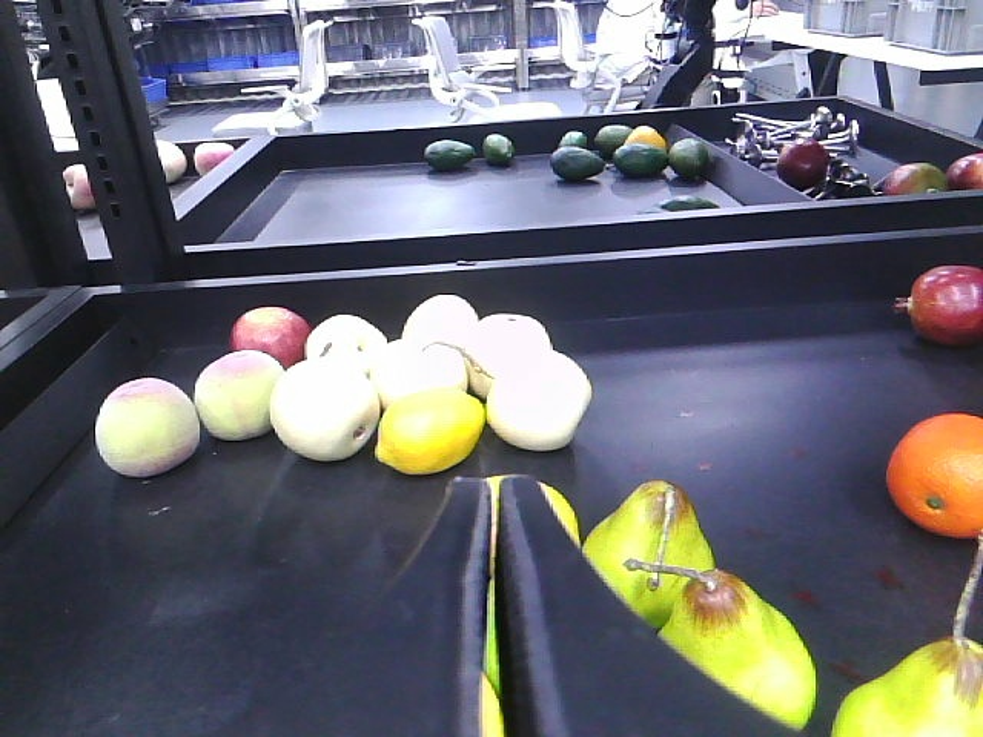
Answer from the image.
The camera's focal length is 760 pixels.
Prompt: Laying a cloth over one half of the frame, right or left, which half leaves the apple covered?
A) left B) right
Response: A)

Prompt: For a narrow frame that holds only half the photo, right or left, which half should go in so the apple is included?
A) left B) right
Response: A)

